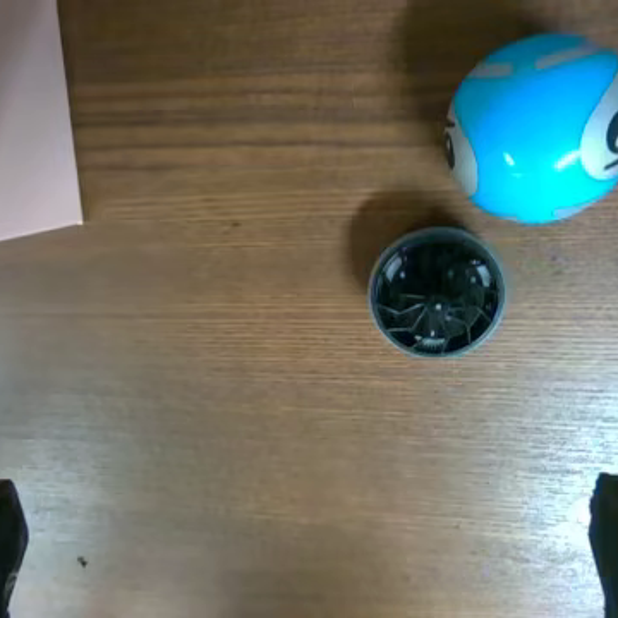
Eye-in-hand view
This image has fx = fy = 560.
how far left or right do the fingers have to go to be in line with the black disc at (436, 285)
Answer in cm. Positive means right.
+5.4
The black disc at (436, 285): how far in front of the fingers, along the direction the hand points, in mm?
125
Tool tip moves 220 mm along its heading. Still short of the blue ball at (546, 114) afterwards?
No
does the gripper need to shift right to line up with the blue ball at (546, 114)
Yes
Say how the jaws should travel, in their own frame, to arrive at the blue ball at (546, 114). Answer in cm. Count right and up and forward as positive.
[+7.5, +5.5, +10.1]
